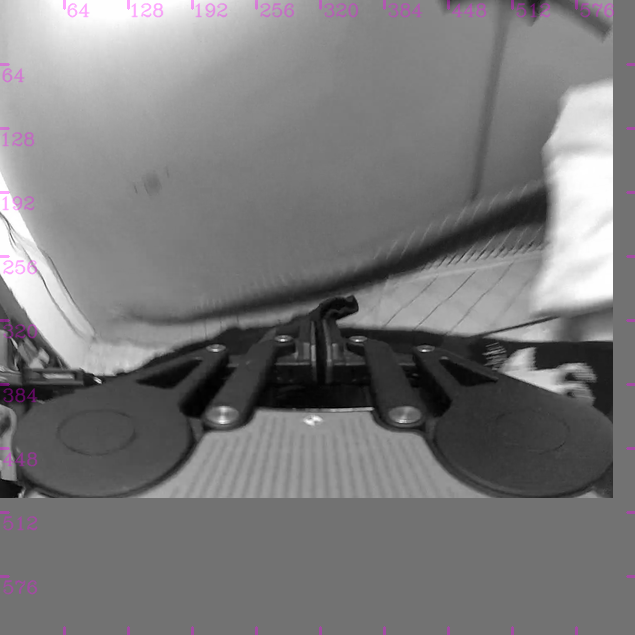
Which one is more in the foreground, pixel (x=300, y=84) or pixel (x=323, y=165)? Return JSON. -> {"result": "pixel (x=300, y=84)"}
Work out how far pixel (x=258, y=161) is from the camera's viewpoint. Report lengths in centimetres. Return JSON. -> {"result_cm": 33.9}
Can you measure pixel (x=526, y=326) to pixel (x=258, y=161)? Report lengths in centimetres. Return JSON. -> {"result_cm": 30.6}
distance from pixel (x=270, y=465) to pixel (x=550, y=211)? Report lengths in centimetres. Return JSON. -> {"result_cm": 31.2}
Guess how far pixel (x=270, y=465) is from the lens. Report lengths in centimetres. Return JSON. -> {"result_cm": 4.3}
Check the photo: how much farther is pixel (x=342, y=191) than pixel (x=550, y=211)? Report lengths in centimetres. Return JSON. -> {"result_cm": 10.1}
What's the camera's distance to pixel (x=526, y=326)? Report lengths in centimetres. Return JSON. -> {"result_cm": 17.2}
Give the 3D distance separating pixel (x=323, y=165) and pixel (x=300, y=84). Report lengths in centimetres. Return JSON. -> {"result_cm": 9.0}
